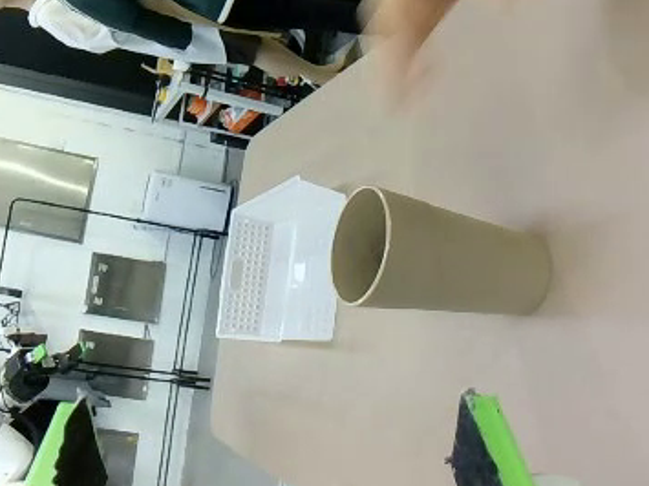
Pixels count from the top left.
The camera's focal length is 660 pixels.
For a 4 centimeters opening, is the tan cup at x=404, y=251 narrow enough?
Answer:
no
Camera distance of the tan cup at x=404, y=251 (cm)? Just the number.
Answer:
43.1
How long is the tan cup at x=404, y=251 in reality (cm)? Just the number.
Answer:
17.1
